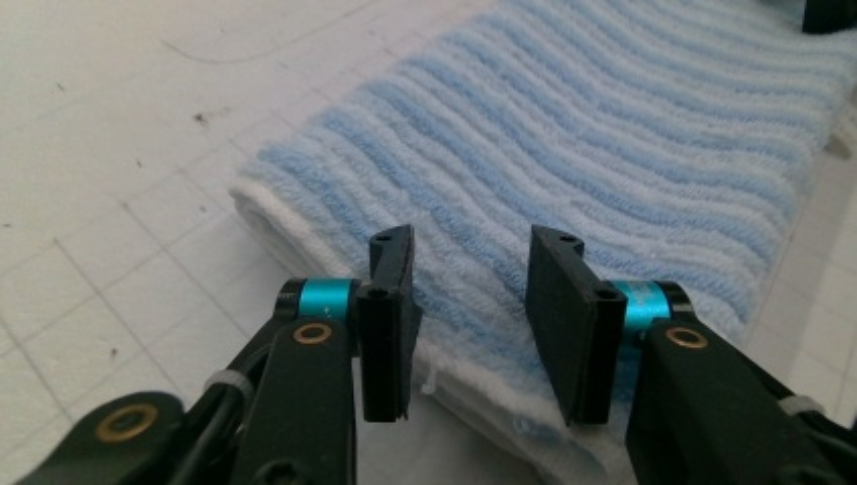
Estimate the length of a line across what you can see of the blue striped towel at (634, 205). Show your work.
Physical span ≈ 12.9 cm
Edges: (437, 40), (755, 306)
Span in pixels = √((755 − 437)² + (306 − 40)²) = 415 px
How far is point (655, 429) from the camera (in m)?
0.07
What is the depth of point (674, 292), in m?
0.08
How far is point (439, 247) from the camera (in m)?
0.12
